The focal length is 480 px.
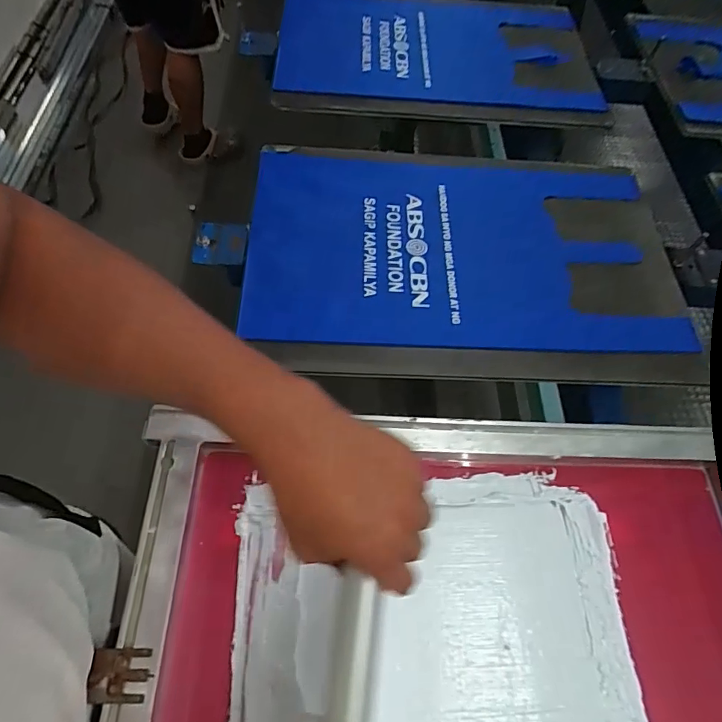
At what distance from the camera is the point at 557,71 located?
0.935 m

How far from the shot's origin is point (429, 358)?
59.4 centimetres

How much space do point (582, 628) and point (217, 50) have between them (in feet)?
5.272

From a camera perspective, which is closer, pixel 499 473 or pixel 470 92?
pixel 499 473

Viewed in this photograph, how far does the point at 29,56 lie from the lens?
67.25 inches

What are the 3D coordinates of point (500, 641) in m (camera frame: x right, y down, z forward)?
(0.130, 0.261, 0.445)

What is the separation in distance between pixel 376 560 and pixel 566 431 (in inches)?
12.92

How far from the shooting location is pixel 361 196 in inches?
27.89

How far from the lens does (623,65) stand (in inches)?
37.23

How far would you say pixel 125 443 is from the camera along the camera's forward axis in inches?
24.58

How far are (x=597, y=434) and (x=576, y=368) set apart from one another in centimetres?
10.2

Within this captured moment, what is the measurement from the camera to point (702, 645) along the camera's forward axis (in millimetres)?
476

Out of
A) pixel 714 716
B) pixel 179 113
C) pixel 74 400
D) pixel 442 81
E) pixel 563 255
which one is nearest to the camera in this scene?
pixel 714 716

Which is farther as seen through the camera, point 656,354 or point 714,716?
point 656,354

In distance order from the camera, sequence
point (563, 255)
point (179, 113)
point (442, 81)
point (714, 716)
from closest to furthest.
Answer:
point (714, 716)
point (563, 255)
point (442, 81)
point (179, 113)

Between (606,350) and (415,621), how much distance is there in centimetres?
39.6

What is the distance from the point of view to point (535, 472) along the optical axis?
52.6 cm

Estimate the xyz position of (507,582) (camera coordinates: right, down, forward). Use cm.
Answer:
(14.4, 21.7, 47.0)

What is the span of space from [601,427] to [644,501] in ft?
0.304

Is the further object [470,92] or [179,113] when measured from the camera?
[179,113]

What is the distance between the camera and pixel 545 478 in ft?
1.720

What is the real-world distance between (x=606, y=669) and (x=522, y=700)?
8.4 cm

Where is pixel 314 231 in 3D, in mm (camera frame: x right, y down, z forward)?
(-65, -181, 672)
